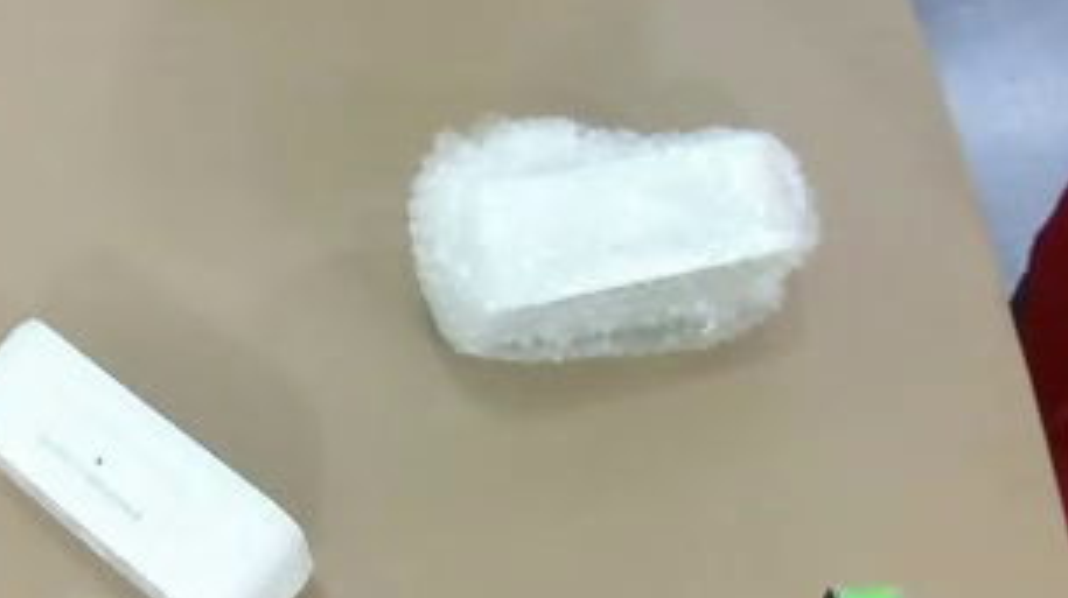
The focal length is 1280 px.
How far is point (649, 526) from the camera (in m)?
0.49
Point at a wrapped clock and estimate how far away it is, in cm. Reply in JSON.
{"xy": [607, 243], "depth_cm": 46.3}
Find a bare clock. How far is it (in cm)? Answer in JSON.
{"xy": [127, 484], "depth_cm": 41.7}
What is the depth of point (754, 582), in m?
0.48
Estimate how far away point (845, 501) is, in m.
0.50
